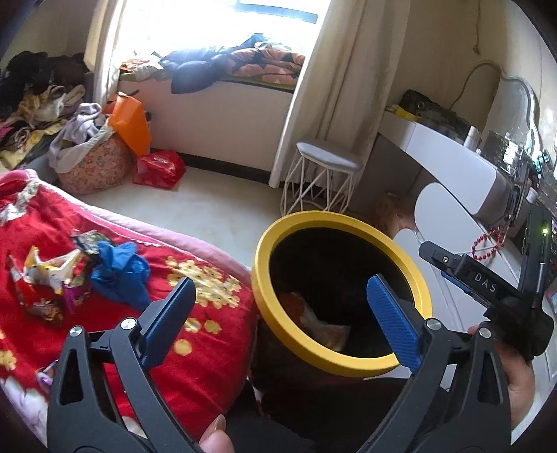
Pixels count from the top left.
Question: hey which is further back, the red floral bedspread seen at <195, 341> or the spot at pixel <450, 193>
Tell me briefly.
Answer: The spot at pixel <450, 193>.

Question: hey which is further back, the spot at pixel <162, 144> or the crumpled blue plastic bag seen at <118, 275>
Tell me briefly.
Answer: The spot at pixel <162, 144>.

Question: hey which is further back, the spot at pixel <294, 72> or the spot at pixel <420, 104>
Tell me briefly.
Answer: The spot at pixel <294, 72>.

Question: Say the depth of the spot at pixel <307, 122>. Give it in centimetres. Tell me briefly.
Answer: Roughly 105.1 centimeters from the viewpoint.

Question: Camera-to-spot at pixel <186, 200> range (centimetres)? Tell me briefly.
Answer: Close to 115.4 centimeters.

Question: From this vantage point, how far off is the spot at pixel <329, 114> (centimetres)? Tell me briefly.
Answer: Depth: 106.1 centimeters.

